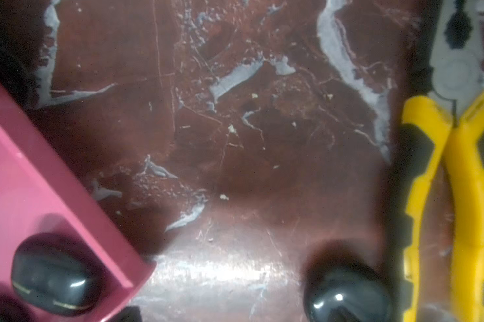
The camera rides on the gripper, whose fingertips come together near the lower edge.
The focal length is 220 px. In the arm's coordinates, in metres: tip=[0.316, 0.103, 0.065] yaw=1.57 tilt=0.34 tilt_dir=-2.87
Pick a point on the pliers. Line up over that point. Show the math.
Pliers: pixel (446, 115)
Where the gripper would land: (241, 259)
Offset right in the image ≈ 0.099 m
Offset up in the image ≈ 0.083 m
Image right, in the arm's axes = (cos(yaw), sin(yaw)) = (cos(1.57), sin(1.57)) = (0.001, 1.000)
Image up, in the arm's axes = (-sin(yaw), cos(yaw)) = (-1.000, 0.001)
Move = offset right · image right + offset up · image up = 0.099 · (0.001, 1.000) + 0.083 · (-1.000, 0.001) = (-0.083, 0.099) m
New position = tip + move = (0.316, 0.103) + (-0.083, 0.099) = (0.233, 0.202) m
Distance to move = √((-0.083)² + 0.099²) = 0.129 m
Lined up before the move (within 0.02 m)? 0.129 ≥ 0.02, so no
